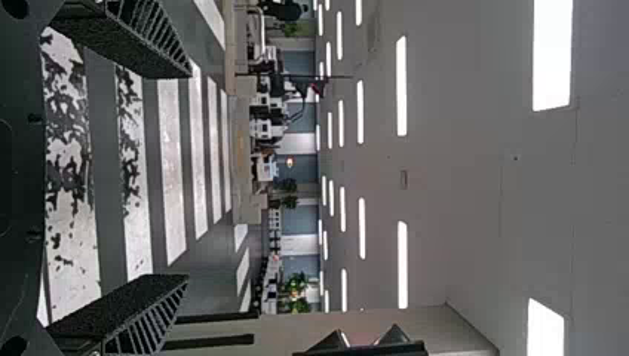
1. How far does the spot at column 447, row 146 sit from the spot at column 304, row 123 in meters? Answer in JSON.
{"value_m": 13.26}
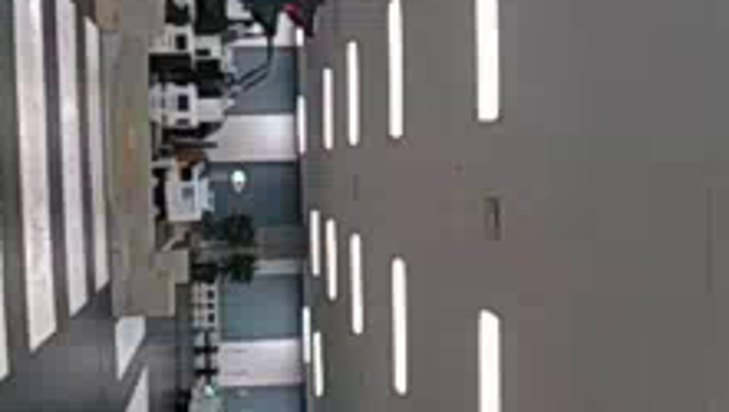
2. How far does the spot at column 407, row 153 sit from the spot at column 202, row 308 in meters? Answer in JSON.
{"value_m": 10.70}
